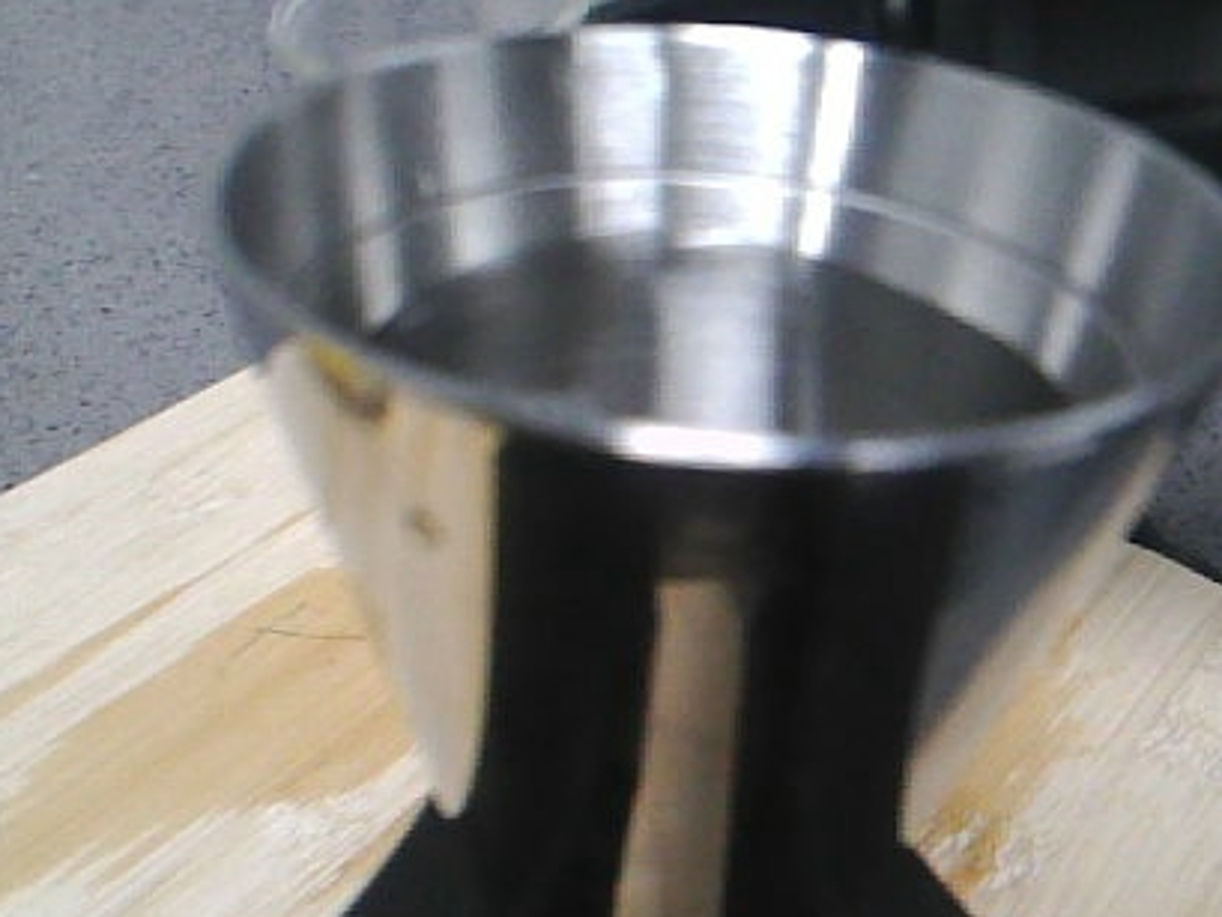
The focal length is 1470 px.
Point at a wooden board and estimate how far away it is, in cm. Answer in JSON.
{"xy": [61, 775], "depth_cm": 24.2}
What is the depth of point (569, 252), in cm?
9.6
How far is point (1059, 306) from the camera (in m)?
0.088
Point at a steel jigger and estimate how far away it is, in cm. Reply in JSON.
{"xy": [736, 377], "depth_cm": 9.5}
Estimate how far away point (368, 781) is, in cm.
24.2
